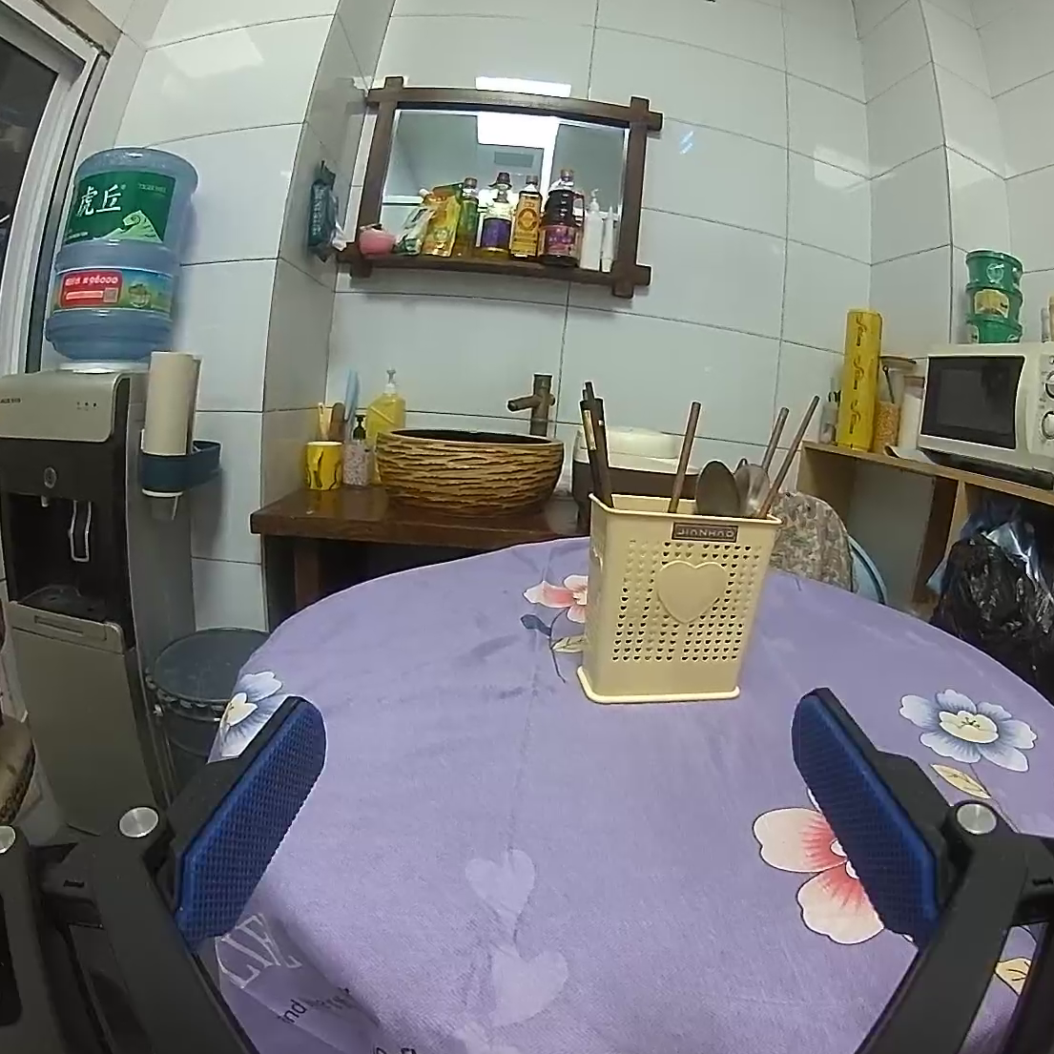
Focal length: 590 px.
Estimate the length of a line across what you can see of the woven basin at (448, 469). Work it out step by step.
Physical span ≈ 34.7 cm
Edge pixels: (377, 467), (557, 477)
Span in the image = sqrt((557 - 377)^2 + (477 - 467)^2) = 180 px
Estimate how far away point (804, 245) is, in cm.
140.9
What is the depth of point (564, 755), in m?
0.370
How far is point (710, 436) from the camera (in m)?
1.504
